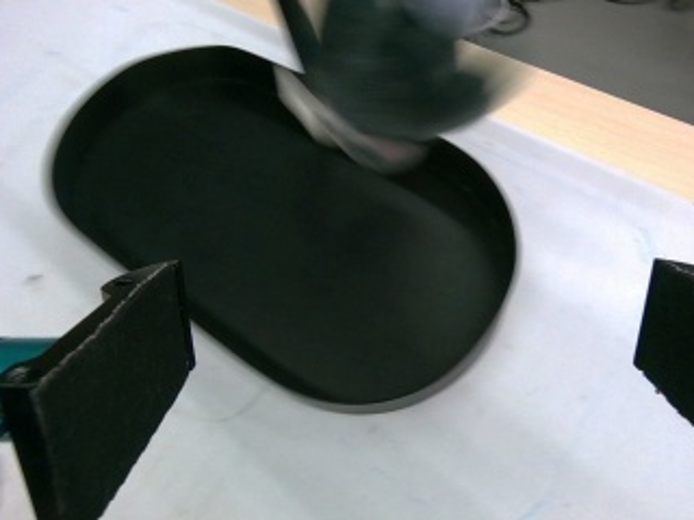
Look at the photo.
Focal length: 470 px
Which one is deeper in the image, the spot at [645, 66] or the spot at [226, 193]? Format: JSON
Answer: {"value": "spot at [645, 66]"}
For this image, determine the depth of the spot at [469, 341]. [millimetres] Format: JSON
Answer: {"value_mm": 229}
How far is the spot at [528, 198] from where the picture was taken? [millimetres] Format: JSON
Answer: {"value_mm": 260}
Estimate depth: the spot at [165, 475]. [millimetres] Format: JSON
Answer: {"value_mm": 226}
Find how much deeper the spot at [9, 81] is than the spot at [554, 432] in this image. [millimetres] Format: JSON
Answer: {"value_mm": 181}
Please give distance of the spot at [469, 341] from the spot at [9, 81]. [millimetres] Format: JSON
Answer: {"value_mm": 412}
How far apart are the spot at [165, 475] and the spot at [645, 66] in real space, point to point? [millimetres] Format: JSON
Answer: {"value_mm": 1310}
